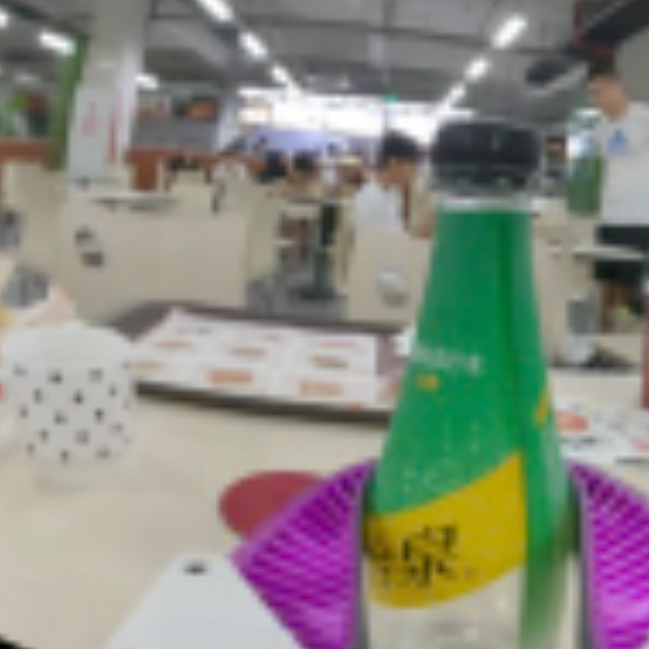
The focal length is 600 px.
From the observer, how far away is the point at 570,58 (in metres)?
6.088

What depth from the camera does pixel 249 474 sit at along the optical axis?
0.393 m

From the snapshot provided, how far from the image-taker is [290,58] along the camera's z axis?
7.230 metres

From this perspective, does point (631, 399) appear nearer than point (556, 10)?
Yes

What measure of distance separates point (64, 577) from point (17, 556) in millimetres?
33

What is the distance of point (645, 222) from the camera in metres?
2.451

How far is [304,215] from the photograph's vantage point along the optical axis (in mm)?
4186

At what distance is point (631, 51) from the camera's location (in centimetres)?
561.2

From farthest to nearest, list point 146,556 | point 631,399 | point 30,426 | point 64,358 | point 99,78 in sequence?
point 99,78, point 631,399, point 64,358, point 30,426, point 146,556

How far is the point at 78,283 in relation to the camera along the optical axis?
0.941 m

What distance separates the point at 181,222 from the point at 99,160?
6429 mm

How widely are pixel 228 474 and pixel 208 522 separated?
0.059 metres

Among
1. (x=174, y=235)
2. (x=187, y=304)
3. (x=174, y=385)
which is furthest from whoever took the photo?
(x=174, y=235)

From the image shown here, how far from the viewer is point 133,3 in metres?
6.279

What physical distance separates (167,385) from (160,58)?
25.621 feet

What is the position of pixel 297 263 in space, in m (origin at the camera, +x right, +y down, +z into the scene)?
(-0.205, -0.433, 4.293)

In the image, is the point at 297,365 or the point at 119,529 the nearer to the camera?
the point at 119,529

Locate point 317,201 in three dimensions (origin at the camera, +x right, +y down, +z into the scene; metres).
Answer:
(-0.064, -0.842, 4.094)

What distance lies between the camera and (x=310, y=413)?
495 millimetres

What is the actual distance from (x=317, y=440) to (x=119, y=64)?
7.170 m

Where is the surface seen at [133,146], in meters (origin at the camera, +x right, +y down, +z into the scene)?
(-2.625, -2.202, 7.375)

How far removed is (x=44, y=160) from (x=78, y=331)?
740.8 cm

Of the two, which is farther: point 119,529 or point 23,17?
point 23,17
